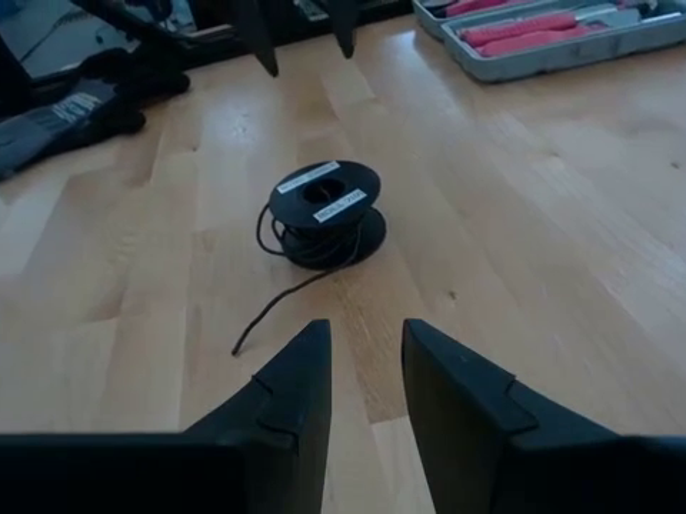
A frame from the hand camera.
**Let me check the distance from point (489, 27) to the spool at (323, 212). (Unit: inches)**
About 12.9 in apart.

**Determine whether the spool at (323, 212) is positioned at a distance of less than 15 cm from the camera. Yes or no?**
no

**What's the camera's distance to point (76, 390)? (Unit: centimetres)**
Roughly 23.6 cm from the viewpoint.

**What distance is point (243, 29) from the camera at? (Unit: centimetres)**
25.6 cm, roughly.

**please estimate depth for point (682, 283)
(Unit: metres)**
0.230 m, roughly.

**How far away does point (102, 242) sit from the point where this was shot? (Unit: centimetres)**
Approximately 33.6 cm.

